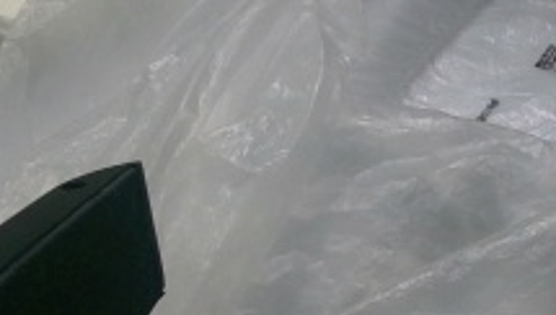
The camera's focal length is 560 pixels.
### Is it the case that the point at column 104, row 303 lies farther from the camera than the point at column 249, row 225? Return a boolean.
false

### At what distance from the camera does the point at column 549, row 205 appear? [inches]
5.3 inches

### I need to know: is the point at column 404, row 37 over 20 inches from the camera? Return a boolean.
false

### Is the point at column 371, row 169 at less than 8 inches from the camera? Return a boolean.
true

